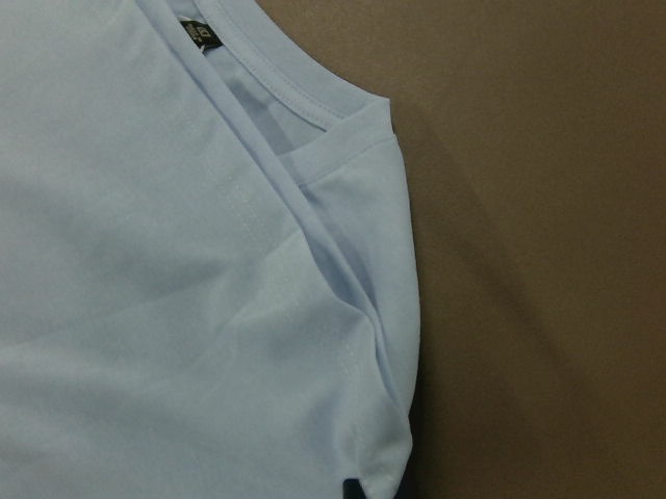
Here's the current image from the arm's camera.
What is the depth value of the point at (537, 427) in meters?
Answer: approximately 0.18 m
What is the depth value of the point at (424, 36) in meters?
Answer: approximately 0.22 m
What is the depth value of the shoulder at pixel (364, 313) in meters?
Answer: approximately 0.19 m
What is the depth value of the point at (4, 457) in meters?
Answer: approximately 0.21 m
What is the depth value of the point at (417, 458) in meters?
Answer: approximately 0.18 m
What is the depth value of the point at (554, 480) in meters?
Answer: approximately 0.18 m
